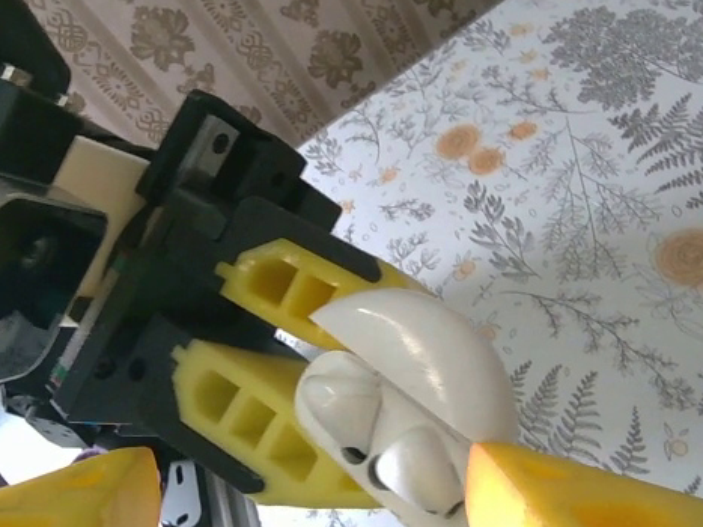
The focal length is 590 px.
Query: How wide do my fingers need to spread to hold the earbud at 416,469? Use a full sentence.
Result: To fit around the earbud at 416,469, the fingers should spread 0.01 m.
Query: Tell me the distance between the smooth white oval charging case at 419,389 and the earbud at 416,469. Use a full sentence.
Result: The real-world distance between the smooth white oval charging case at 419,389 and the earbud at 416,469 is approximately 0.02 m.
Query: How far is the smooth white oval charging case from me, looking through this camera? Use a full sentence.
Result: From the viewpoint of this photo, the smooth white oval charging case is 0.10 m away.
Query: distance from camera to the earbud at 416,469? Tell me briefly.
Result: The earbud at 416,469 sits 0.11 m from the camera.
